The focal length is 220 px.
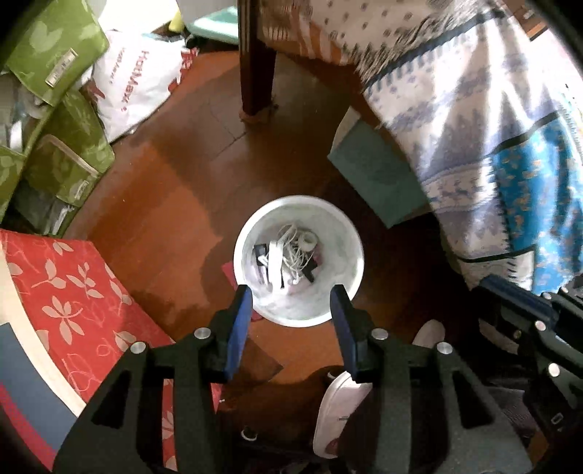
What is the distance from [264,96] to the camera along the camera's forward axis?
448 millimetres

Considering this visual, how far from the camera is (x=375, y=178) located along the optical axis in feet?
1.485

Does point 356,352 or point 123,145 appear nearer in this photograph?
point 356,352

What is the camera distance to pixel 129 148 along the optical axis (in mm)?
450

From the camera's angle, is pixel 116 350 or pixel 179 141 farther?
pixel 179 141

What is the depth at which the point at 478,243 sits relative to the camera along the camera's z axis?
18.2cm

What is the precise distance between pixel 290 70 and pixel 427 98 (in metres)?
0.583

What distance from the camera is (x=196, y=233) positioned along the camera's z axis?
1.527 feet

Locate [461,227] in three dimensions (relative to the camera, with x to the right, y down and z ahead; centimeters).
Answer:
(18.1, -0.9, 18.9)

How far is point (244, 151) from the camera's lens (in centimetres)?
49.8

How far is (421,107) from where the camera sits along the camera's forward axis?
0.131 m

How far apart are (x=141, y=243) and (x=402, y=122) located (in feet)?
1.781

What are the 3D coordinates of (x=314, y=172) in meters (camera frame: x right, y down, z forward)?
(0.055, -0.151, 0.518)

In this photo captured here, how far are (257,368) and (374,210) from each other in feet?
1.554

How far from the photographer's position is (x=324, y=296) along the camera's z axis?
14.69 inches

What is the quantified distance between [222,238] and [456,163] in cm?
44.3

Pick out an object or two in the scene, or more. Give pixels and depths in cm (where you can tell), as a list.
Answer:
- patterned blanket (474,127)
- red floral box (73,291)
- brown wooden floor (175,190): 46.5 cm
- white bin (298,261): 46.2 cm
- dark wooden leg (257,72): 34.4 cm
- white slipper (339,411): 34.5 cm

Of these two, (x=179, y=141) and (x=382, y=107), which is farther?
(x=179, y=141)
